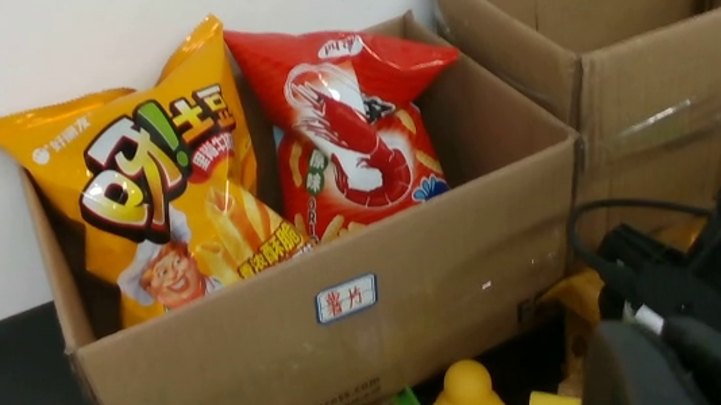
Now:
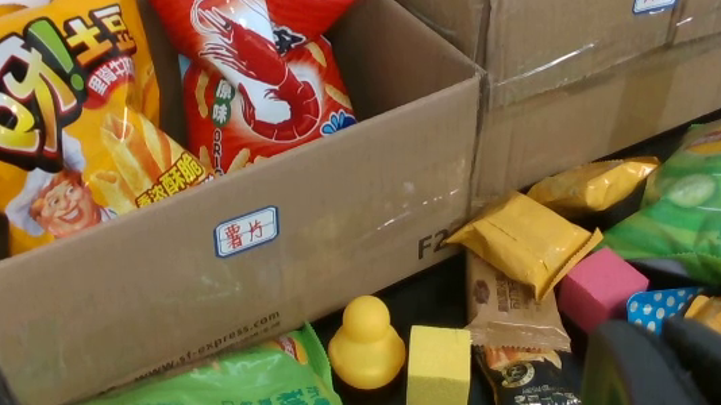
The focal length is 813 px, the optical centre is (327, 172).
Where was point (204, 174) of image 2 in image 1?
[302, 242]
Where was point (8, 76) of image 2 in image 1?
[119, 155]
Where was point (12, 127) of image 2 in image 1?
[123, 202]
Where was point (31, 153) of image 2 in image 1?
[141, 226]
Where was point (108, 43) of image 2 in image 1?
[210, 121]
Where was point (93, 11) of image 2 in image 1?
[196, 92]
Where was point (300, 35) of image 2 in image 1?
[390, 104]
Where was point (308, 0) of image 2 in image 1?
[397, 71]
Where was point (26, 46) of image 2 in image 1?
[135, 127]
